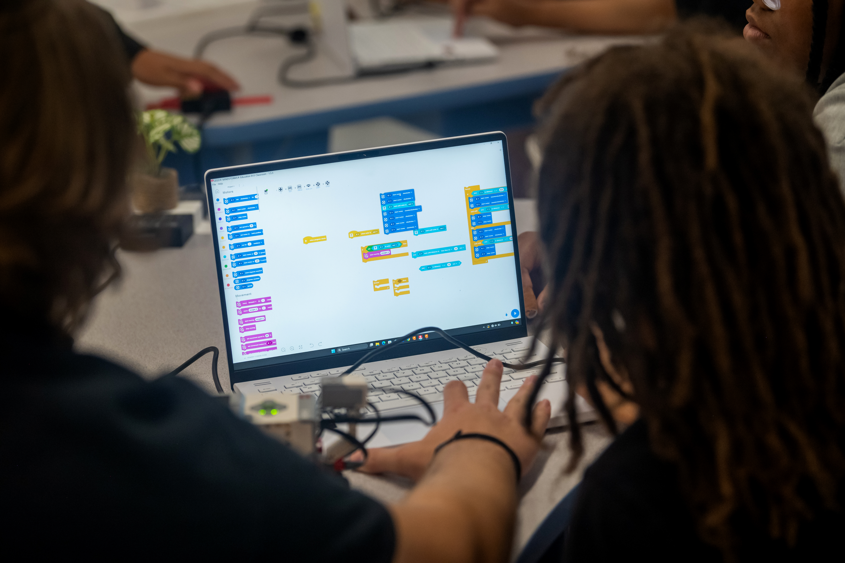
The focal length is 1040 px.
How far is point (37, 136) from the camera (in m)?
0.739
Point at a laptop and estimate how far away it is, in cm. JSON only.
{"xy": [374, 274], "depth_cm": 115.2}
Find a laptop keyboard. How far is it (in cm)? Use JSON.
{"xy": [423, 379], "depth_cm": 113.3}
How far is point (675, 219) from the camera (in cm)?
81.0
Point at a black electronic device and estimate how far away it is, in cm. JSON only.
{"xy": [156, 231], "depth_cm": 143.9}
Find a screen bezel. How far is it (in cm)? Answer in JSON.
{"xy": [390, 352], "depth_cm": 116.3}
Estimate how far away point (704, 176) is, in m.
0.803
